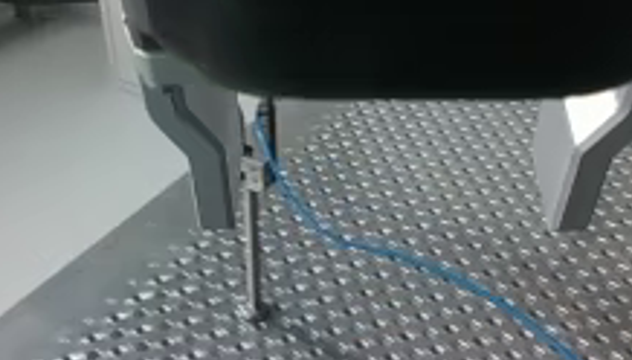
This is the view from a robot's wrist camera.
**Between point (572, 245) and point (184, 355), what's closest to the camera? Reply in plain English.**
Going with point (184, 355).

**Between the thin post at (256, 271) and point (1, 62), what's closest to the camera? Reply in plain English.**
Going with the thin post at (256, 271).

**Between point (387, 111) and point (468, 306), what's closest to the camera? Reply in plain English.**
Going with point (468, 306).

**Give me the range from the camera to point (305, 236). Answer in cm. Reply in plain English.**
Maybe 61.1 cm.

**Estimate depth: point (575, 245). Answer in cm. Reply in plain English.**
60.5 cm.

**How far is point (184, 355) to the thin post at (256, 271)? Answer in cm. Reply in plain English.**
Roughly 6.5 cm in a straight line.

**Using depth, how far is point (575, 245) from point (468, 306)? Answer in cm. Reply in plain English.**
Best guess: 10.2 cm.

